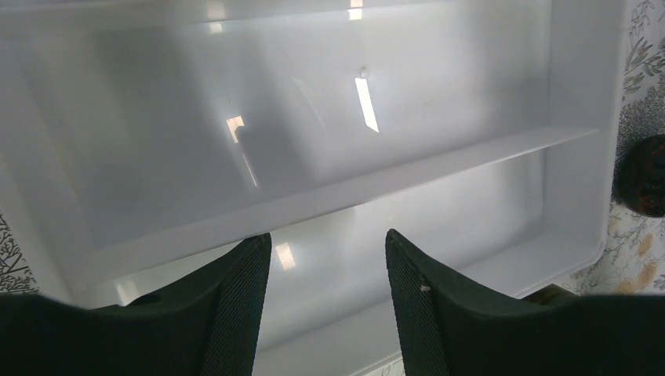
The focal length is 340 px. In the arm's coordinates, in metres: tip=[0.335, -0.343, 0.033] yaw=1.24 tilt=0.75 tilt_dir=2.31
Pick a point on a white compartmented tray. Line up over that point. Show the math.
White compartmented tray: at (197, 135)
Spot straight below the gripper: (314, 222)
Error right in the image ≈ -0.049 m
Error up in the image ≈ 0.042 m
Image right, in the arm's axes = (cos(yaw), sin(yaw)) = (cos(1.24), sin(1.24)) = (0.325, 0.946)
Image up, in the arm's axes = (-sin(yaw), cos(yaw)) = (-0.946, 0.325)
Move = error right * image right + error up * image up = -0.049 * (0.325, 0.946) + 0.042 * (-0.946, 0.325) = (-0.056, -0.033) m
Goal = tip + move = (0.335, -0.343) + (-0.056, -0.033) = (0.279, -0.376) m
Length of the move = sqrt((-0.056)^2 + (-0.033)^2) = 0.065 m
Lined up already (within 0.02 m)? 0.065 >= 0.02, so no
